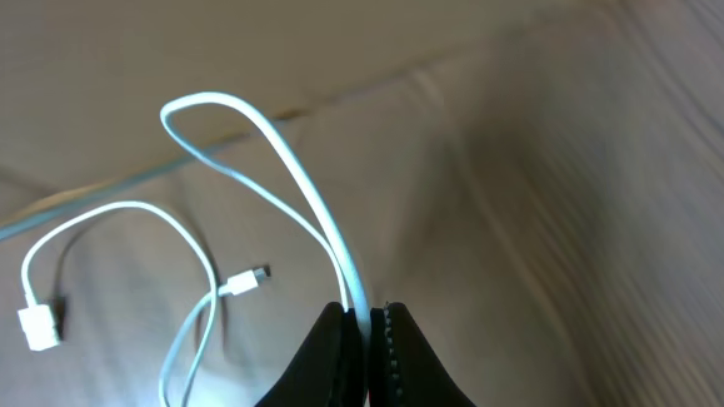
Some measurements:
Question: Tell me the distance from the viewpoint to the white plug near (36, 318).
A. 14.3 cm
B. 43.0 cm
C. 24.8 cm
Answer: C. 24.8 cm

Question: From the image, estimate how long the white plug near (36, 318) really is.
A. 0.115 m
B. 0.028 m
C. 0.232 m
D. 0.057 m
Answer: B. 0.028 m

